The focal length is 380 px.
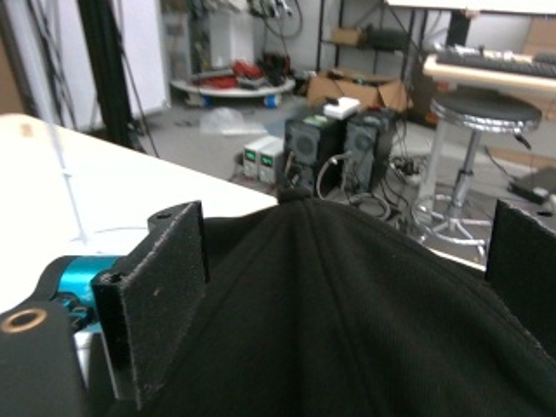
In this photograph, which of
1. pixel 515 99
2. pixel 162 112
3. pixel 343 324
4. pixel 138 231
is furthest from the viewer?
pixel 162 112

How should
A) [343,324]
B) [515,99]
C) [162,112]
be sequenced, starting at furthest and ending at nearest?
1. [162,112]
2. [515,99]
3. [343,324]

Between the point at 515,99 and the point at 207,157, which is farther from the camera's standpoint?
the point at 207,157

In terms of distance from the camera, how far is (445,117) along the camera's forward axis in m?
1.072

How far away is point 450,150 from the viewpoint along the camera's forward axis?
212.7 cm

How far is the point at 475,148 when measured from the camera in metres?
1.164

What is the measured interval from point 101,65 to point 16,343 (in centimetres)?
145.5

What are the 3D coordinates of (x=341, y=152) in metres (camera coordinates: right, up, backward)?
(0.280, 0.247, -1.636)

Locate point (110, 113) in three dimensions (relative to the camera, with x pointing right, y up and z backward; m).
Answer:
(-0.594, 0.338, -1.388)

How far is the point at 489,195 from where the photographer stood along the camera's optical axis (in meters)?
1.721

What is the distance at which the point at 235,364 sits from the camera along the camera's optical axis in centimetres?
13.4

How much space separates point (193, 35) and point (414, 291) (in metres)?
3.101

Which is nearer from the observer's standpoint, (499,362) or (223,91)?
(499,362)

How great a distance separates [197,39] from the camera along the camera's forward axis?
2903 mm

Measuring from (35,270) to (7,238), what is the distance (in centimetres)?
6.2

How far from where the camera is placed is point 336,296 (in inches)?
5.37

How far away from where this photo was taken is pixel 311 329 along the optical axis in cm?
13.1

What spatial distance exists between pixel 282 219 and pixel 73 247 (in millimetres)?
217

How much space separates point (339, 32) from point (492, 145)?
1.498 metres

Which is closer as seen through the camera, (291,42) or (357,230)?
(357,230)

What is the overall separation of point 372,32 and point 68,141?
2.806 m

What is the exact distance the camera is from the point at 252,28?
295.3 centimetres

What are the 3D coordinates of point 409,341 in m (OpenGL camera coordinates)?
(0.045, -0.045, -0.125)
